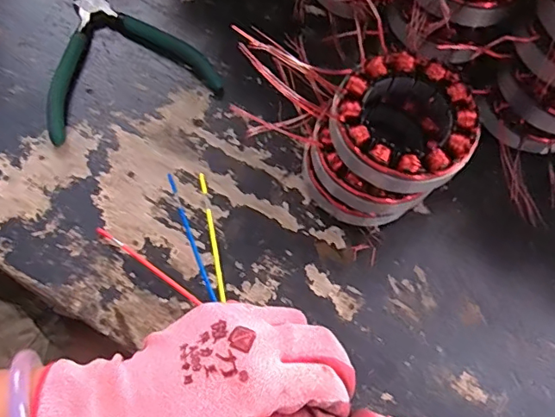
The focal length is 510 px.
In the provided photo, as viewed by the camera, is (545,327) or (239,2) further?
(239,2)

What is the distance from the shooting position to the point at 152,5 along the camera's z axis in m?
0.441

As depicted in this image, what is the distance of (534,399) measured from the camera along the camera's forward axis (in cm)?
33.5

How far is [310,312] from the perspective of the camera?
34.6cm

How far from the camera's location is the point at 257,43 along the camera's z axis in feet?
0.976

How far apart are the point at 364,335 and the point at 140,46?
0.292 metres

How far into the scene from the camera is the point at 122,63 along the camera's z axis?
41.0 cm

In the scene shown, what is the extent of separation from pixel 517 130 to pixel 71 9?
0.376 metres

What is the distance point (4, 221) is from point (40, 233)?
0.027 metres

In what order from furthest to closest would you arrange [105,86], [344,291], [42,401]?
[105,86] > [344,291] > [42,401]

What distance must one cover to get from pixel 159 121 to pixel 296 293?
17.3 cm

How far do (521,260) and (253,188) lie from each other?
204mm

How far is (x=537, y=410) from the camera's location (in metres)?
0.333

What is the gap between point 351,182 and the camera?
320mm

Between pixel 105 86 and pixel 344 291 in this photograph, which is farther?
pixel 105 86

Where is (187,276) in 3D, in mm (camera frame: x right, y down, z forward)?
(-62, 47, 349)

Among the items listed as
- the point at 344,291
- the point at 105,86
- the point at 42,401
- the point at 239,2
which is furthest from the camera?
the point at 239,2

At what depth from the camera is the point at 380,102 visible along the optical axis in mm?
347

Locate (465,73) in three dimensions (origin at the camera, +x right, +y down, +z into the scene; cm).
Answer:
(15.1, -10.8, 40.7)

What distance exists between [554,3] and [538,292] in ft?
0.636

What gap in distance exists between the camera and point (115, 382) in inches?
10.14

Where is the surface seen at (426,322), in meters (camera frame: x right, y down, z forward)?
(0.103, 0.079, 0.350)

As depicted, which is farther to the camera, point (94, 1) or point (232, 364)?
point (94, 1)
